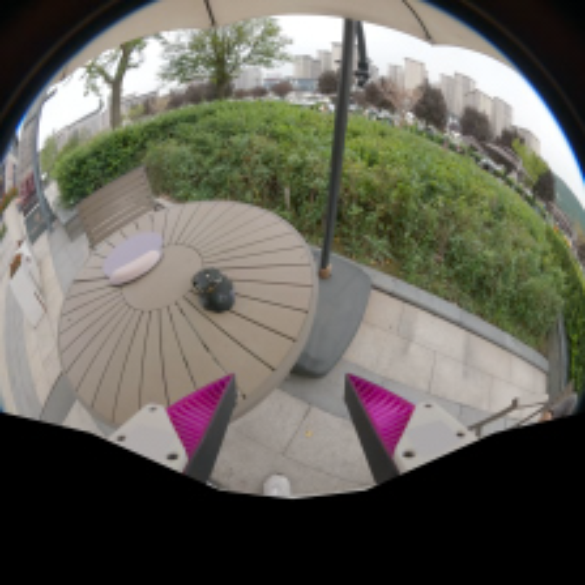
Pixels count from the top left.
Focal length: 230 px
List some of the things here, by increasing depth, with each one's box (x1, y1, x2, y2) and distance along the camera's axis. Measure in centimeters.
1. black cat figurine: [193, 269, 235, 313]; 45.5 cm
2. black umbrella pole: [319, 18, 358, 279]; 67.6 cm
3. gray umbrella base: [292, 253, 371, 379]; 146.9 cm

